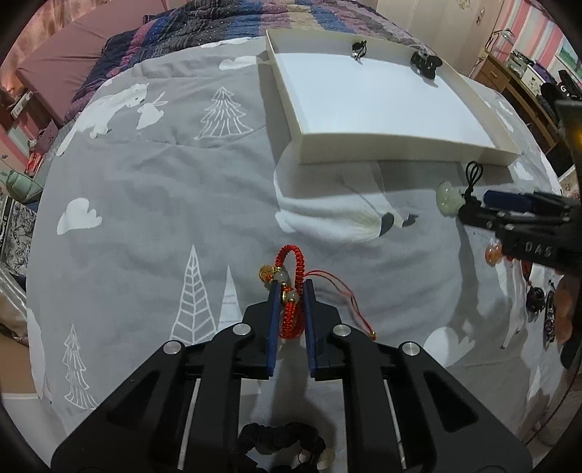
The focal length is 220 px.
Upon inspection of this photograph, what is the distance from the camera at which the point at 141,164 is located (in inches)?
6.35

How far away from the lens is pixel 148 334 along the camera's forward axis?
0.376 ft

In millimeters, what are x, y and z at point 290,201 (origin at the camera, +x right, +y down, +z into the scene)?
(-1, -22, 155)

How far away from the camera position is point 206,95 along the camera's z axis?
0.20 m

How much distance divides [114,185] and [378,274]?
0.744ft

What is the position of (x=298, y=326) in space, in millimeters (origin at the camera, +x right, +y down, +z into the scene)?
(4, 51, 115)

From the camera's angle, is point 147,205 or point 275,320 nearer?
point 275,320

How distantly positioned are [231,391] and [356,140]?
15.8cm

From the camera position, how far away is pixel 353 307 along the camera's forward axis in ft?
0.43

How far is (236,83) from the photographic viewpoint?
0.675 feet

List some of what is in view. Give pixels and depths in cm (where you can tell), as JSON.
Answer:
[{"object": "grey bedspread", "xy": [152, 189], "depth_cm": 15.2}, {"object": "wooden desk", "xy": [509, 80]}]

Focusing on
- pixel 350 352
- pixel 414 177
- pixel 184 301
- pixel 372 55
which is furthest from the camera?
pixel 372 55

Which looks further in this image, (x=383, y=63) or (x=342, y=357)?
(x=383, y=63)

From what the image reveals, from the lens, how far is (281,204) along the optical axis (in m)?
0.15

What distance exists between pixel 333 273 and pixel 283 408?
0.09 meters

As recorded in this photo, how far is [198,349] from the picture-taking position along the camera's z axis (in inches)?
2.59

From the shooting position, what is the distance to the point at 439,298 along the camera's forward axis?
0.14m

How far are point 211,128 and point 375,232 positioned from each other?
163mm
